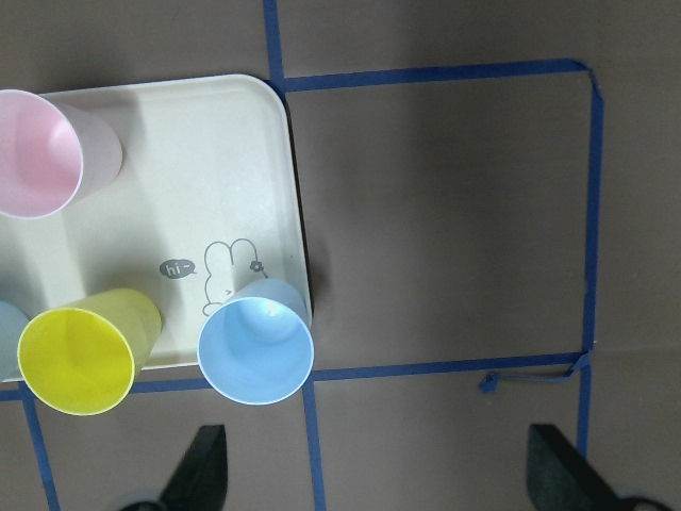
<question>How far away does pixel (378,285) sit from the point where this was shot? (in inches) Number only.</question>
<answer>15.9</answer>
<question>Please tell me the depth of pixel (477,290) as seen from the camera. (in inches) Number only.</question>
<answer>16.0</answer>
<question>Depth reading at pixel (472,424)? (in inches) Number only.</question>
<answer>17.2</answer>
